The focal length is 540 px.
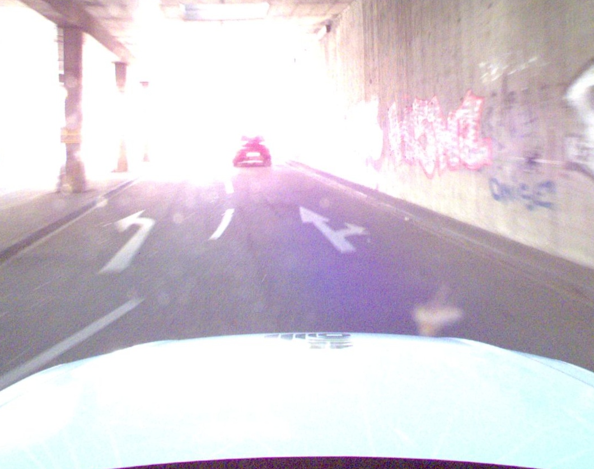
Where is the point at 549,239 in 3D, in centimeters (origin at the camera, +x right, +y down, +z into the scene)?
(291, 3, 638)

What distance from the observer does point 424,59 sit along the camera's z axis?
31.1 ft

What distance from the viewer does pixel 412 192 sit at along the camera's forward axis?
10.7m

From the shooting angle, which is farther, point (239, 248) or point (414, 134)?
point (414, 134)

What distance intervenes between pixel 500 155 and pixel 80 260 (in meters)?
5.68

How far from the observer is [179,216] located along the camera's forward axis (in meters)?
10.6

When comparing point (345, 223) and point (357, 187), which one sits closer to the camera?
point (345, 223)

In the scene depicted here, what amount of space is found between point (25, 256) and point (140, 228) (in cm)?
218

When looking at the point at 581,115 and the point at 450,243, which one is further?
the point at 450,243

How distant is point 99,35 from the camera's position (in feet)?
49.5

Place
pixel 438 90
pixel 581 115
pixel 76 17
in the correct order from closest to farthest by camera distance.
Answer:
1. pixel 581 115
2. pixel 438 90
3. pixel 76 17

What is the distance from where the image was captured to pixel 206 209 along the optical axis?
11581 millimetres

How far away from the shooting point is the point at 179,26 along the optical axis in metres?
15.6

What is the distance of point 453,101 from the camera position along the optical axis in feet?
28.0

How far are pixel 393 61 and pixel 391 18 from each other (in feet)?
3.02

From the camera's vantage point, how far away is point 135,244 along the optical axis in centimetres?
804

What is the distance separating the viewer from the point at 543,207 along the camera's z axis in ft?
21.1

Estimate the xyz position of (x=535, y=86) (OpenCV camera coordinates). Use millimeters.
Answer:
(2844, -1740, 6253)

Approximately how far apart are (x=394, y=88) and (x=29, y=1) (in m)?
7.43

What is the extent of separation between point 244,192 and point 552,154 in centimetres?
957

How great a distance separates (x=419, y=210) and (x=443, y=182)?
1.09m

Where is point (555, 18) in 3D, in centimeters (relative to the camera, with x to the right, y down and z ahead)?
(289, -237, 572)

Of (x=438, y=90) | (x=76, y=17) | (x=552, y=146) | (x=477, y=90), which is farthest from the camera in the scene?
(x=76, y=17)
